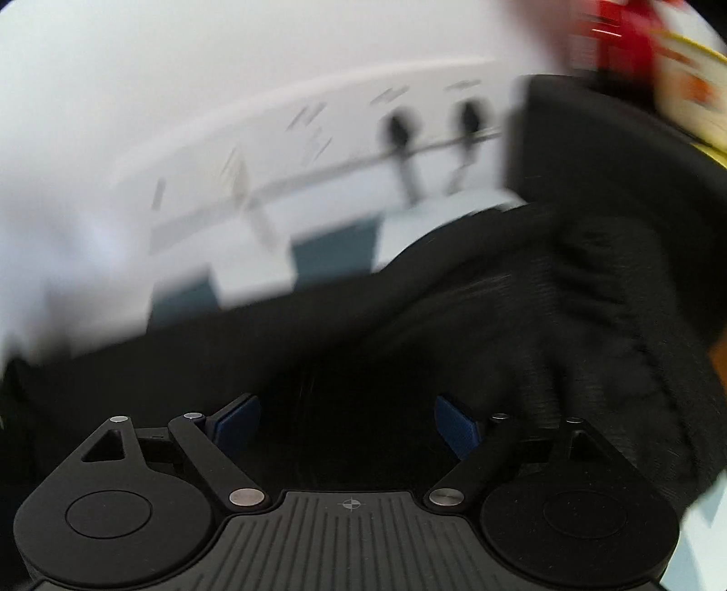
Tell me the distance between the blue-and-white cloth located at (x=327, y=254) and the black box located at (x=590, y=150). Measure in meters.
Straight line: 0.266 m.
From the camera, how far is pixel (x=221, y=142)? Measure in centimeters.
The depth is 29.8 cm.
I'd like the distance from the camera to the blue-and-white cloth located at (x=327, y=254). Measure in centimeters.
Roughly 31.8 cm.
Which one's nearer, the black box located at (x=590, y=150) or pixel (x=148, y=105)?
The black box located at (x=590, y=150) is closer.
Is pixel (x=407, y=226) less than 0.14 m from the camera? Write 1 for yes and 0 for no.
0
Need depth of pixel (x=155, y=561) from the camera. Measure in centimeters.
3.5 cm.
